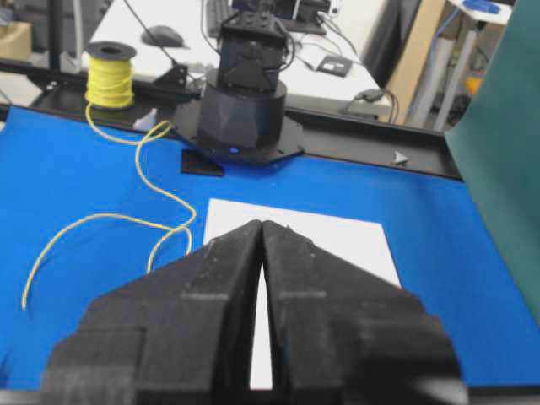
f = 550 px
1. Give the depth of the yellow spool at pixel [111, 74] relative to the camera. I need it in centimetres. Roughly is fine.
82 cm
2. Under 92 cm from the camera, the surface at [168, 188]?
yes
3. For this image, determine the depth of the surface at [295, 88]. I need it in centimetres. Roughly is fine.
111 cm
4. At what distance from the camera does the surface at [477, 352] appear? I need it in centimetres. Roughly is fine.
52 cm
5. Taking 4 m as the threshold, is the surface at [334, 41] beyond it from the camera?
no
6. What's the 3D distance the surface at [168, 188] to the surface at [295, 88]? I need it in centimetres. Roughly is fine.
52 cm
